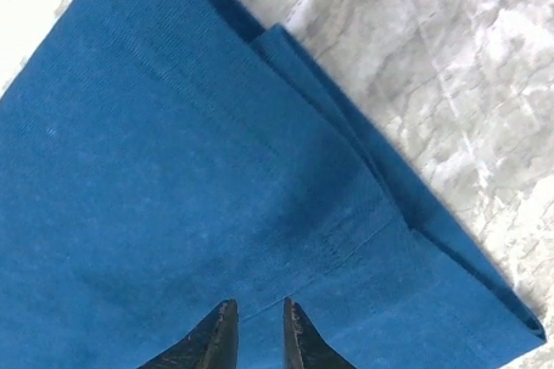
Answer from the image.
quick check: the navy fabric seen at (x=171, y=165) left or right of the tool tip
left
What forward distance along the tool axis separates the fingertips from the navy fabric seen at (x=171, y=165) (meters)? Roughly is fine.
0.05 meters
